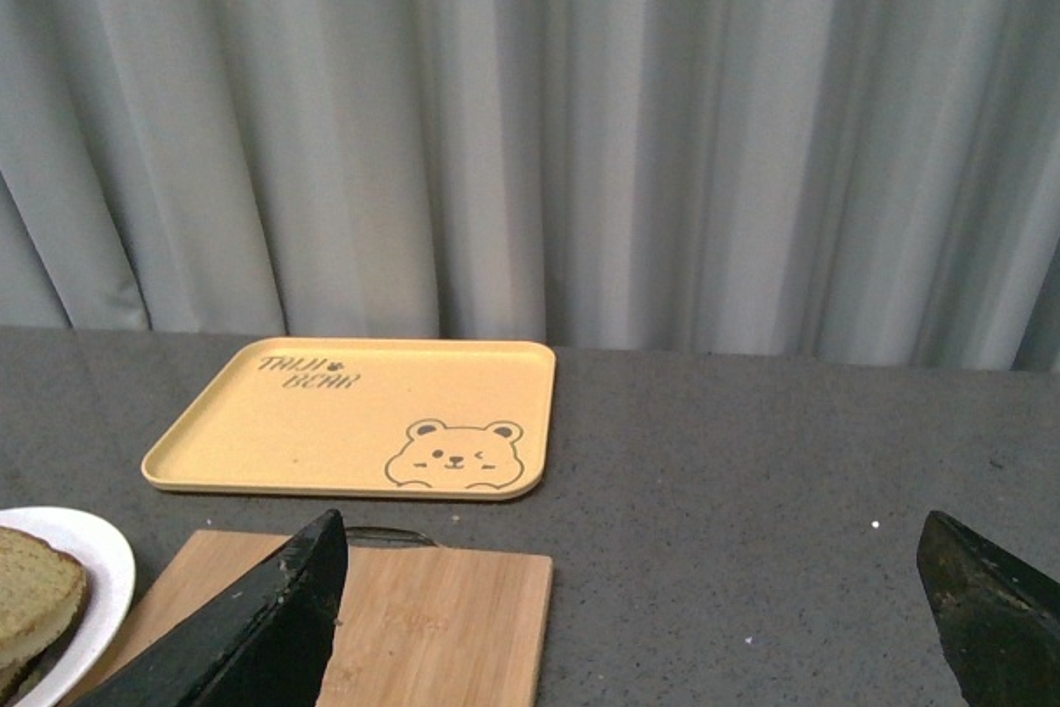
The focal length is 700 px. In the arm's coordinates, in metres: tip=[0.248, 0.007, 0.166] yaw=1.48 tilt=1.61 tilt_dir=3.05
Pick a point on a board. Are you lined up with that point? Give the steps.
Board: at (376, 644)
Going straight down, the gripper lands: below the picture
Error right in the picture ≈ -0.116 m
Error up in the picture ≈ 0.188 m
Picture right, in the arm's axes = (cos(yaw), sin(yaw)) = (cos(1.48), sin(1.48)) = (0.091, 0.996)
Picture up, in the arm's axes = (-sin(yaw), cos(yaw)) = (-0.996, 0.091)
Move = error right · picture right + error up · picture up = -0.116 · (0.091, 0.996) + 0.188 · (-0.996, 0.091) = (-0.198, -0.098) m
Target = tip + move = (0.248, 0.007) + (-0.198, -0.098) = (0.050, -0.091) m
Distance to move = √((-0.198)² + (-0.098)²) = 0.221 m
Lined up (within 0.02 m)? 0.221 ≥ 0.02, so no
